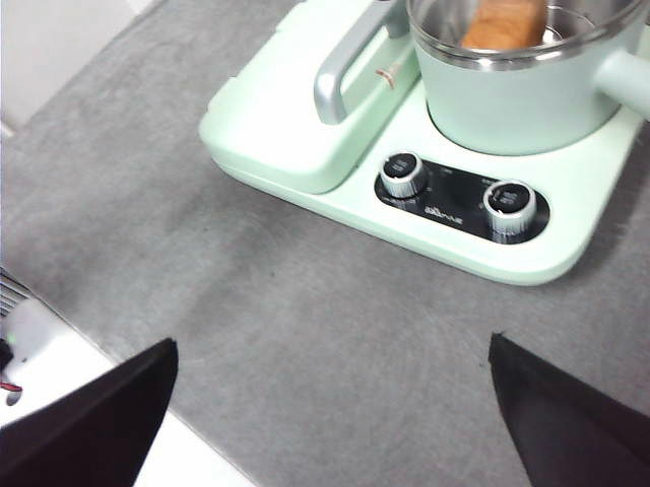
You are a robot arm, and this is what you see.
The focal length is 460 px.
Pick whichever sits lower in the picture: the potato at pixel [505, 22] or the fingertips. the fingertips
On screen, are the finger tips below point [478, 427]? no
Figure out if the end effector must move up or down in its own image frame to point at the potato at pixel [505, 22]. up
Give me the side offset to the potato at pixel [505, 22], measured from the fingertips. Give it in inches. right: 4.5 inches
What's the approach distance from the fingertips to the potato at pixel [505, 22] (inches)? 9.2 inches
